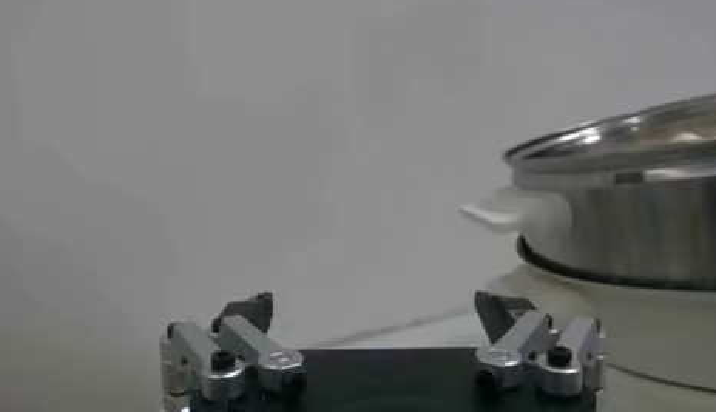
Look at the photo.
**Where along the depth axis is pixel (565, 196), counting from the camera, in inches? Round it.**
11in

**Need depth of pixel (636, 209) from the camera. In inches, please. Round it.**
10in

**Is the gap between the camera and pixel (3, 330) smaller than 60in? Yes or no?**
yes

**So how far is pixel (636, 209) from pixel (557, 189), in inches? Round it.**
2in

